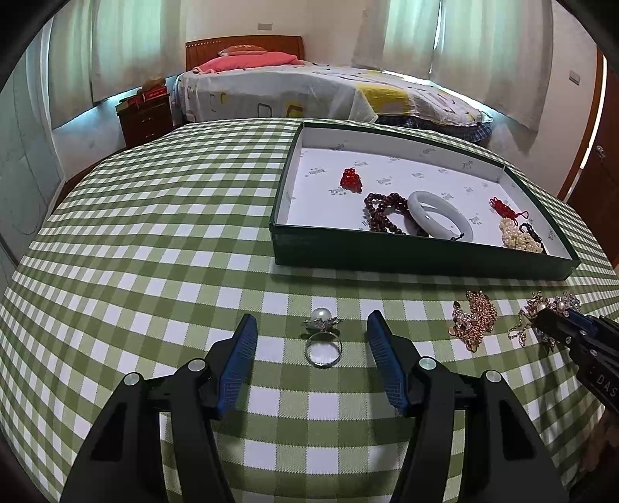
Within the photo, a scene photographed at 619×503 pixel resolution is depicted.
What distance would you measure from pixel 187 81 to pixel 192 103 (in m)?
0.284

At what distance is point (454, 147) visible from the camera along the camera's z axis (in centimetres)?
26.9

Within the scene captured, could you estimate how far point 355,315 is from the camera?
0.134m

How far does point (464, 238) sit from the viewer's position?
0.578 ft

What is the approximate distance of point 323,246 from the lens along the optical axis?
0.138 metres

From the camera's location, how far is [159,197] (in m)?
0.206

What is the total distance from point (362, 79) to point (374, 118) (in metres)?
0.274

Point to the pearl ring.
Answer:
(322,337)

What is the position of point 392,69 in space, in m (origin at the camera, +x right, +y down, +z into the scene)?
(0.643, -1.529, 1.376)

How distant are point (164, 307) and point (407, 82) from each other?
155.0 centimetres

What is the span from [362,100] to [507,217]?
0.422m

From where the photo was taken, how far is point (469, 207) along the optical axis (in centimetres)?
22.4

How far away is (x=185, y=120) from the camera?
153.6 cm

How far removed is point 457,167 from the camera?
0.287 metres

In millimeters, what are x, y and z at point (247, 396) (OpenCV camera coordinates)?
(-32, 67, 99)

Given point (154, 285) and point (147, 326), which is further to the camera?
point (154, 285)

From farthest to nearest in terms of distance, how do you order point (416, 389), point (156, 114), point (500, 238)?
point (156, 114), point (500, 238), point (416, 389)
